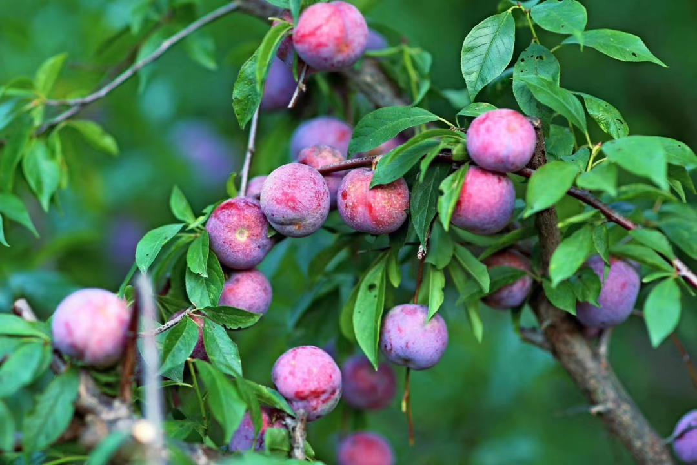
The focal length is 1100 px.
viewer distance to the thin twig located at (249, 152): 28.3 in
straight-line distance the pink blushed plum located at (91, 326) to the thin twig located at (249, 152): 8.6 in
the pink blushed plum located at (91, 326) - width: 1.5 in
